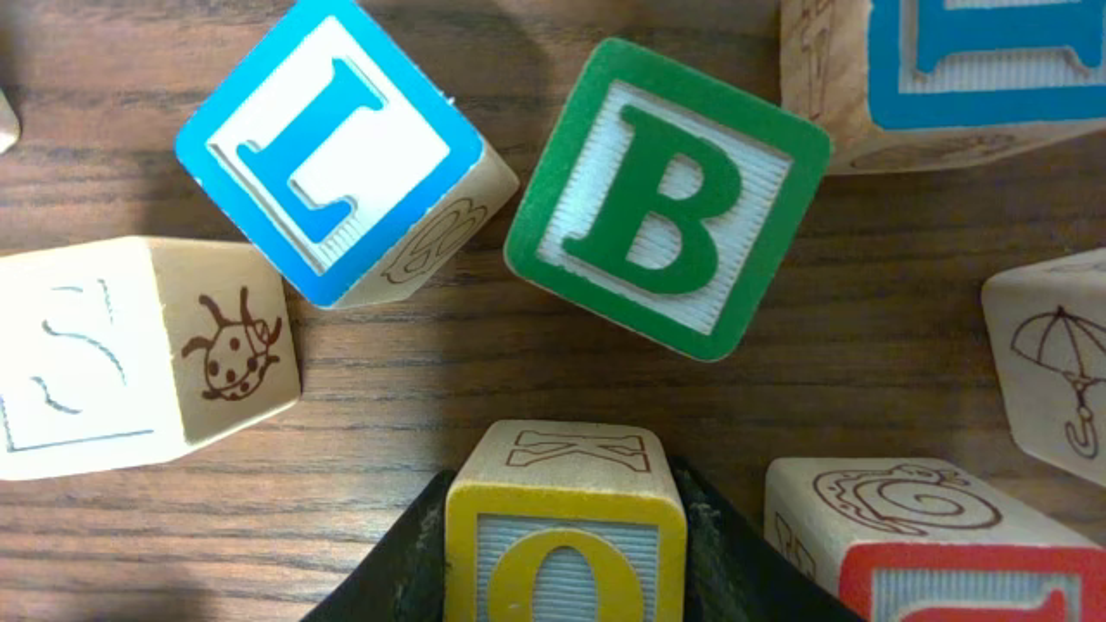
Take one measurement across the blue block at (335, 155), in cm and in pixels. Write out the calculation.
Actual size ≈ 3.0 cm
Endpoints: (243, 60), (408, 230)
Size in pixels = sqrt((408 - 243)^2 + (230 - 60)^2) = 237 px
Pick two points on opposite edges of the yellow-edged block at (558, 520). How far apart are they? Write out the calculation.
Actual size ≈ 3.0 cm
Endpoints: (446, 520), (685, 520)
Size in pixels = 685 - 446 = 239 px
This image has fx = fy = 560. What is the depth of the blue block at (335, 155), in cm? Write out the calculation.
Depth = focal length * actual size / size in pixels = 560 * 3.0 / 237 = 7.1 cm
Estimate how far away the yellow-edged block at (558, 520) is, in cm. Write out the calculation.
Depth = focal length * actual size / size in pixels = 560 * 3.0 / 239 = 7.0 cm
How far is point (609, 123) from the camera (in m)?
0.066
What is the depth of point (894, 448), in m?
0.094
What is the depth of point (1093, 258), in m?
0.084
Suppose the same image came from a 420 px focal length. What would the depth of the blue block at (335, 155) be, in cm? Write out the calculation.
Depth = focal length * actual size / size in pixels = 420 * 3.0 / 237 = 5.3 cm
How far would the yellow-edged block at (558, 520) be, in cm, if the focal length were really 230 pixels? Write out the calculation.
Depth = focal length * actual size / size in pixels = 230 * 3.0 / 239 = 2.9 cm
